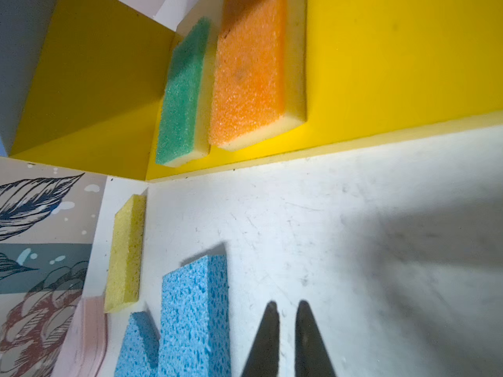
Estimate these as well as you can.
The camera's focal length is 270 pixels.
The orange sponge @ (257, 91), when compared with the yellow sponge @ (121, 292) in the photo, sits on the right.
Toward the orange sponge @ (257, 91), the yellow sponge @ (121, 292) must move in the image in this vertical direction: up.
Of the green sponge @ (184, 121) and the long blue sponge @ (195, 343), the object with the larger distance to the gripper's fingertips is the green sponge.
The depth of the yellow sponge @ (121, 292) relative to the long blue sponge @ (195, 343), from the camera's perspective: farther.
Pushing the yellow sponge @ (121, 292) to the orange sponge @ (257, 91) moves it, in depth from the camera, closer
